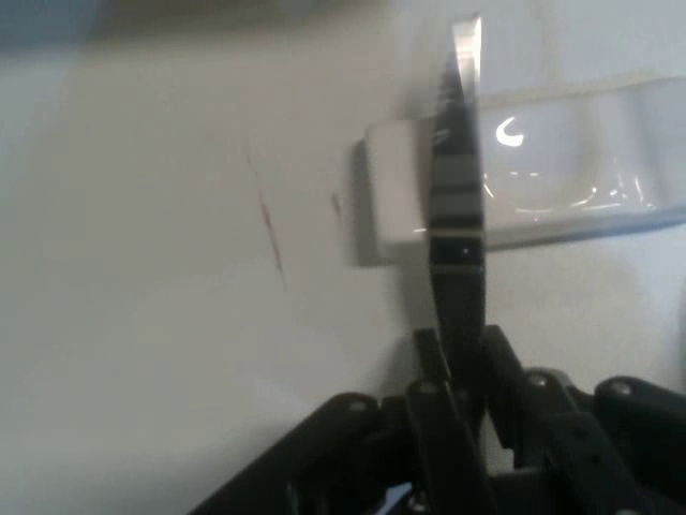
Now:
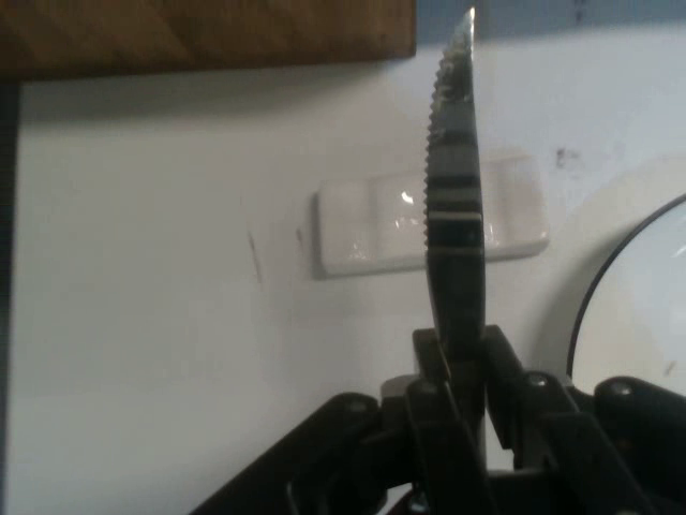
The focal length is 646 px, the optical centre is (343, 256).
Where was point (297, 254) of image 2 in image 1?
[333, 231]
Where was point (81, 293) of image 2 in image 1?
[22, 293]
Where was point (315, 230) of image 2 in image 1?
[359, 195]
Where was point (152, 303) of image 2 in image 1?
[125, 305]
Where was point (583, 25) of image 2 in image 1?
out of view
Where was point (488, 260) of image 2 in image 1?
[616, 232]
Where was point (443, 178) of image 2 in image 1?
moved
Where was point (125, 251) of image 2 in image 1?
[84, 232]
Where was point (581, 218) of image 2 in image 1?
out of view
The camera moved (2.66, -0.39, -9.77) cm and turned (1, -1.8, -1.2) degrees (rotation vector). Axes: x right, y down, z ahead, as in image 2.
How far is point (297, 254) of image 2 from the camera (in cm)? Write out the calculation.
Match in image 1: (333, 231)
Lens distortion: small
Without the rotation = (333, 231) rotated by (-1, 1.8, 1.2) degrees = (354, 242)
Parallax in x = 354 - 297 = 57 px
Pixels from centre = 354 - 343 = 11 px
Depth = (focal length * move right - pixels from centre * move ahead) / parallax = (646 * 2.66 - 11 * (-9.77)) / 57 = (1718.36 - (-107.47)) / 57 = 1825.83 / 57 = 32.0 cm
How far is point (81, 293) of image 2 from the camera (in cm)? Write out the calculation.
Match in image 1: (22, 293)
Lens distortion: small
Without the rotation = (22, 293) rotated by (-1, 1.8, 1.2) degrees = (46, 297)
Parallax in x = 46 - 81 = -35 px
Pixels from centre = 46 - 343 = -297 px
Depth = (focal length * move right - pixels from centre * move ahead) / parallax = (646 * 2.66 - (-297) * (-9.77)) / (-35) = (1718.36 - 2901.69) / (-35) = -1183.33 / (-35) = 33.8 cm
